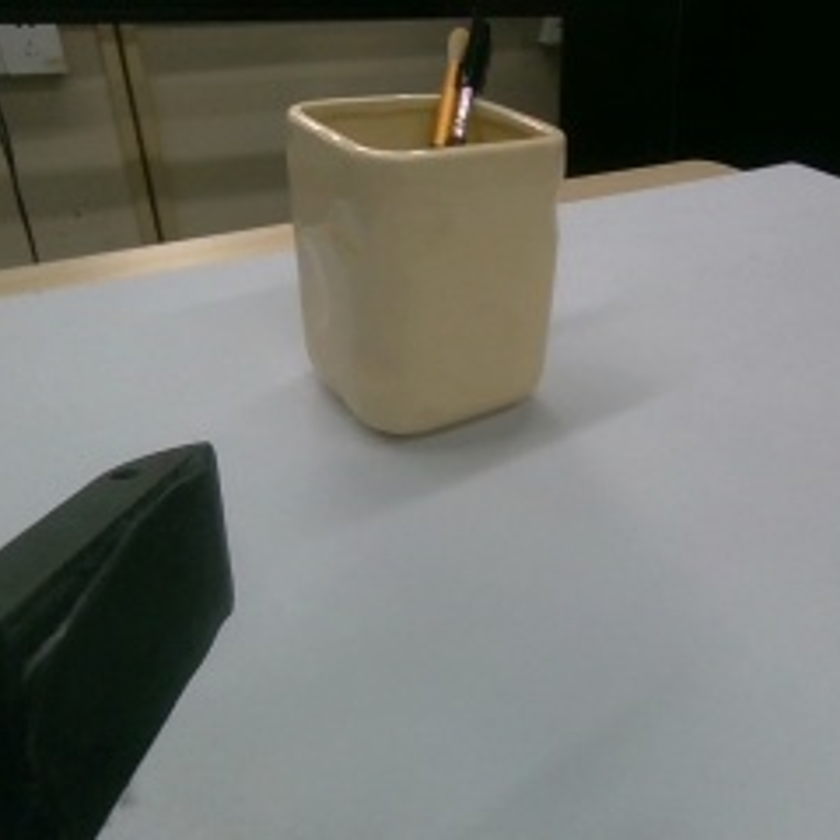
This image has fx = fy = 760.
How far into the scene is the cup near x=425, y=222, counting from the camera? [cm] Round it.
Around 24cm.
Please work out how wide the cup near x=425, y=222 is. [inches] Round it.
Around 4in.
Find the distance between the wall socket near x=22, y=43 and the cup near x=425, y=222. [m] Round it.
Around 1.26m.
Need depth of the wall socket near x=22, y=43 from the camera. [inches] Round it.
Around 45in.
